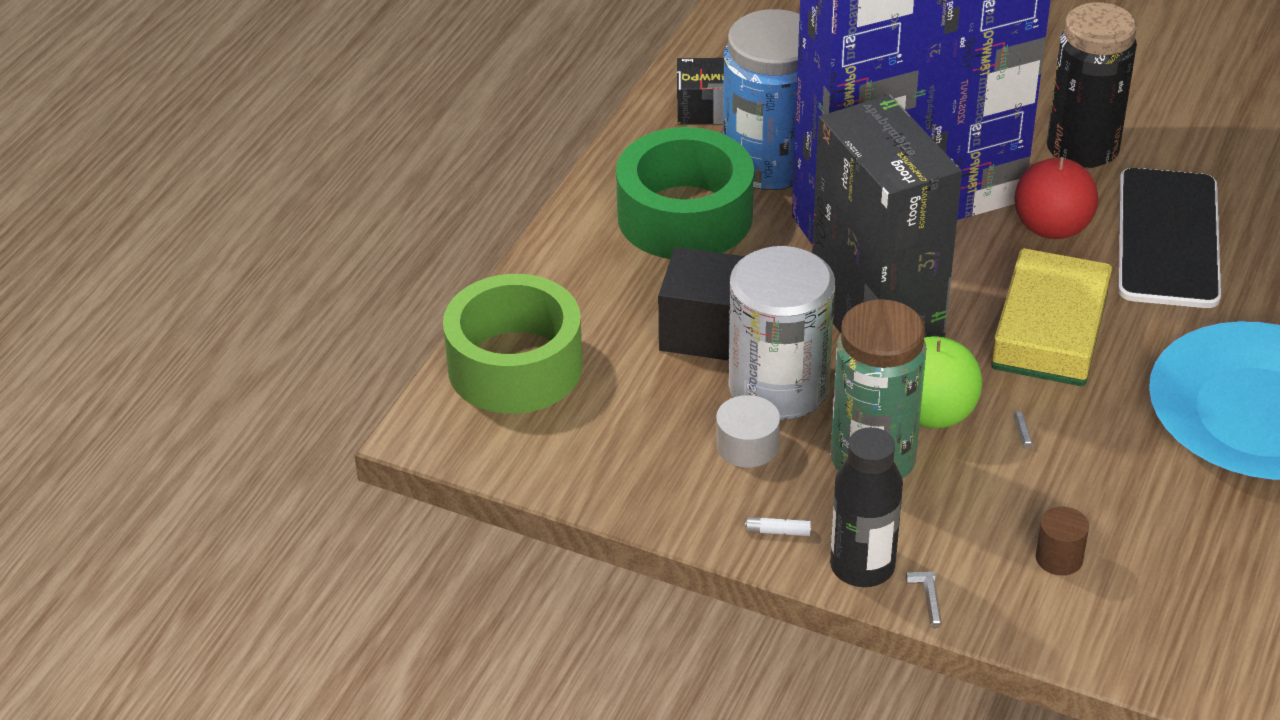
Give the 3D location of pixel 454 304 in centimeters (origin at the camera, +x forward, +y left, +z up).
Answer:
(166.4, 13.7, 4.1)

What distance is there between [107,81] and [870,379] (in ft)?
6.811

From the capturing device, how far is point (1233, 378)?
1657mm

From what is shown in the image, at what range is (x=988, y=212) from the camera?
1807mm

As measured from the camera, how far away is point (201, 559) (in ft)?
8.608

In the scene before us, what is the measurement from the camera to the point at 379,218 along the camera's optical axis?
307.4 cm

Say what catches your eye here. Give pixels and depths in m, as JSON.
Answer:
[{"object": "cylinder", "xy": [1062, 541], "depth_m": 1.502}, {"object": "hex key", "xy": [929, 594], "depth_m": 1.506}]

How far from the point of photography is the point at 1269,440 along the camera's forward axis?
161.0cm

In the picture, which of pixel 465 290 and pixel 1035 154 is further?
pixel 1035 154

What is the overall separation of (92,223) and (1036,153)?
1.622 metres

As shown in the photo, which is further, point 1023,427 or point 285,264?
point 285,264

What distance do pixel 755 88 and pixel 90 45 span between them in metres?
1.882

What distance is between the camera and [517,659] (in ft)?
8.225

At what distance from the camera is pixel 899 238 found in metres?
1.586

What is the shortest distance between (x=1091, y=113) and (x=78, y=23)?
2.053 meters

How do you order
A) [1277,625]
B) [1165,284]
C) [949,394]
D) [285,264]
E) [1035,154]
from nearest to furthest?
[1277,625], [949,394], [1165,284], [1035,154], [285,264]

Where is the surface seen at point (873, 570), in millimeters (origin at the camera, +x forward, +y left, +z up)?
(1509, -156, -141)

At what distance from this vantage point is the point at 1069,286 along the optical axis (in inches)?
66.63
